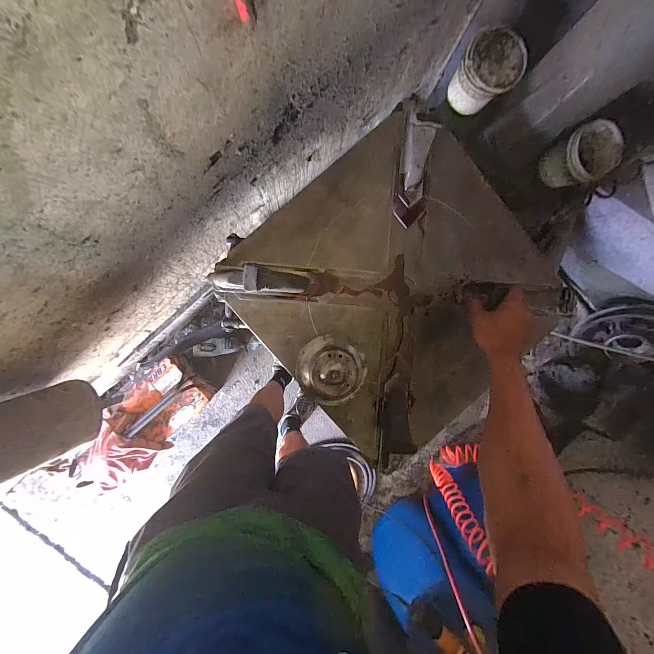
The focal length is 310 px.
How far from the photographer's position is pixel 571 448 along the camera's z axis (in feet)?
5.017

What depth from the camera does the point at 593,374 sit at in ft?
4.884

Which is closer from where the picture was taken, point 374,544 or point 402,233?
point 402,233

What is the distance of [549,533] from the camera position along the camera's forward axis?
11.93 inches

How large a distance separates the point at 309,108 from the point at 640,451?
192.1cm

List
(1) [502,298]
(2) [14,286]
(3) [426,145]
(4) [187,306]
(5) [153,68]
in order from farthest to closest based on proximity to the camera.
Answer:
(4) [187,306]
(3) [426,145]
(1) [502,298]
(2) [14,286]
(5) [153,68]

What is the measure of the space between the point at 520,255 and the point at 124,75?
27.77 inches

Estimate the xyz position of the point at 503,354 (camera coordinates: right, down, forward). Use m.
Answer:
(0.265, 0.041, 0.460)

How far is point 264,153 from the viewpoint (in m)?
0.630

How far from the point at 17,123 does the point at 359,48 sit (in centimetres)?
58.6

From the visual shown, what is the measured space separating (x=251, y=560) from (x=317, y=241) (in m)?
0.515

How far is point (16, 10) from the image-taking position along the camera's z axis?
0.683 feet

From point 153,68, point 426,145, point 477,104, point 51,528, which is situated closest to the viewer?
point 153,68

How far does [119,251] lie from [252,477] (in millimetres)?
528

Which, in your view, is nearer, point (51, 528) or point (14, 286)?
point (14, 286)

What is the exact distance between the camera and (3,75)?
0.230 meters

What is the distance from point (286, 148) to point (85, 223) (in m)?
0.446

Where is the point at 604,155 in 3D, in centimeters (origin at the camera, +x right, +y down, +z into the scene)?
(68.3, -42.2, 75.7)

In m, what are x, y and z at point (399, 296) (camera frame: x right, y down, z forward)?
(0.151, -0.064, 0.637)

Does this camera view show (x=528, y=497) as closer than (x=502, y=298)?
Yes

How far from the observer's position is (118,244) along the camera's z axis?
1.620 ft

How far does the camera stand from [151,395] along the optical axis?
109.2 cm

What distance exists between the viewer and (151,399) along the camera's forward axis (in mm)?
1119
